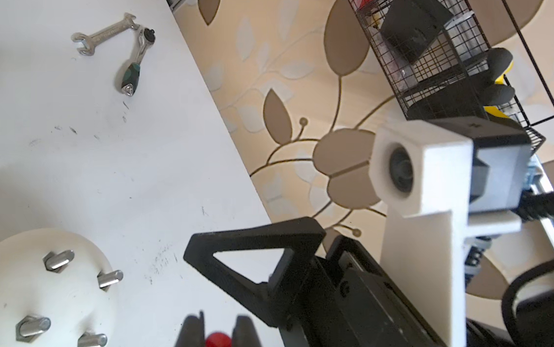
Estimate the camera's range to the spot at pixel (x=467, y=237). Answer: Roughly 154 mm.
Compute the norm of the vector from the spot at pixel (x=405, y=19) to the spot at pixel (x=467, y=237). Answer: Roughly 355 mm.
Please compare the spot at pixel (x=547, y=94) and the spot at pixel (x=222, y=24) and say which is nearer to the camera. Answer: The spot at pixel (x=547, y=94).
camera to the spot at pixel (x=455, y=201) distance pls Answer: Roughly 147 mm.
